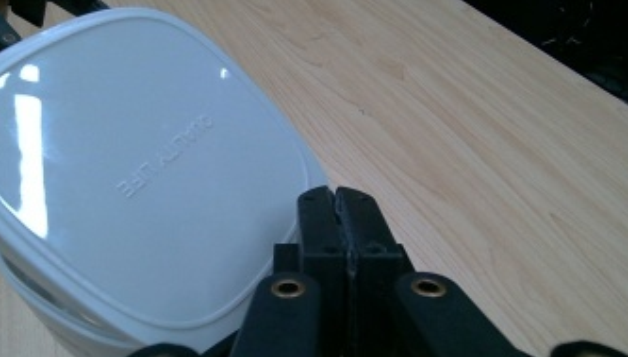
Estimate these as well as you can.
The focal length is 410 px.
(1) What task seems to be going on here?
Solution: The gripper seems to be working near a plastic container, but the exact task isn't clear from this photo.
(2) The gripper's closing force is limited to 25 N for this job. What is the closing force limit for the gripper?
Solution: 25 N.
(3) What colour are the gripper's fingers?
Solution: The gripper's fingers are black.
(4) Camera-to-pixel (257,153) range? Roughly is fine.
Solution: around 6 in
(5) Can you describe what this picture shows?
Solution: A black gripper with its jaws closed is over a light wooden surface, next to a pale, glossy plastic container with raised lettering on its top.
(6) Find the depth of pixel (395,142). Roughly is fine.
Solution: around 13 in
